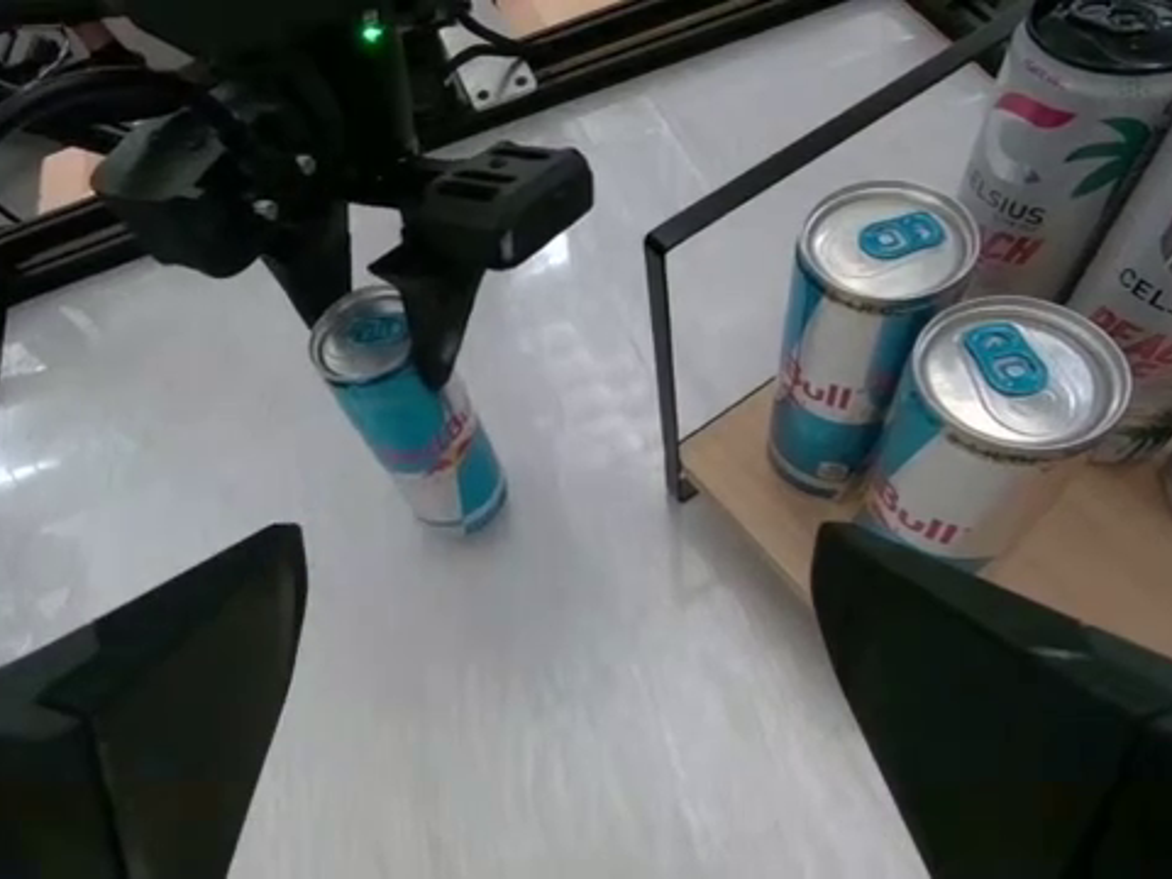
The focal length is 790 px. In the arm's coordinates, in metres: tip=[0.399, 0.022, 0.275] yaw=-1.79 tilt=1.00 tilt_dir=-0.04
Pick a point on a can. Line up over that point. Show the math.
Can: at (418, 423)
Where the gripper would land: (679, 854)
Gap right in the image ~ -0.084 m
Gap up in the image ~ 0.155 m
Image right, in the arm's axes = (cos(yaw), sin(yaw)) = (cos(-1.79), sin(-1.79)) = (-0.217, -0.976)
Image up, in the arm's axes = (-sin(yaw), cos(yaw)) = (0.976, -0.217)
Move = gap right * image right + gap up * image up = -0.084 * (-0.217, -0.976) + 0.155 * (0.976, -0.217) = (0.170, 0.048) m
New position = tip + move = (0.399, 0.022) + (0.170, 0.048) = (0.569, 0.070) m
Distance to move = sqrt(0.170**2 + 0.048**2) = 0.177 m
Already lined up (within 0.02 m)? 0.177 >= 0.02, so no
